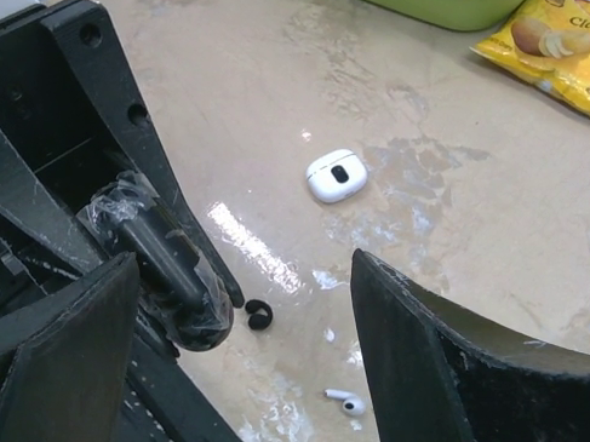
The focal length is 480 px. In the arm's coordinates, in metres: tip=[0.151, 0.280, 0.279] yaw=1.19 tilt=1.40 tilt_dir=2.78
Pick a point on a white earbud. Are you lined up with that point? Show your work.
White earbud: pixel (354, 406)
Spot straight below the gripper: (298, 392)
Gap right in the picture ~ 0.042 m
Gap up in the picture ~ -0.013 m
Picture right, in the arm's axes = (cos(yaw), sin(yaw)) = (cos(1.19), sin(1.19)) = (0.372, 0.928)
Picture up, in the arm's axes = (-sin(yaw), cos(yaw)) = (-0.928, 0.372)
Move = gap right * picture right + gap up * picture up = 0.042 * (0.372, 0.928) + (-0.013) * (-0.928, 0.372) = (0.028, 0.034) m
Goal = tip + move = (0.151, 0.280) + (0.028, 0.034) = (0.179, 0.314) m
Distance to move = sqrt(0.028**2 + 0.034**2) = 0.044 m
Lined up (within 0.02 m)? 0.044 >= 0.02, so no
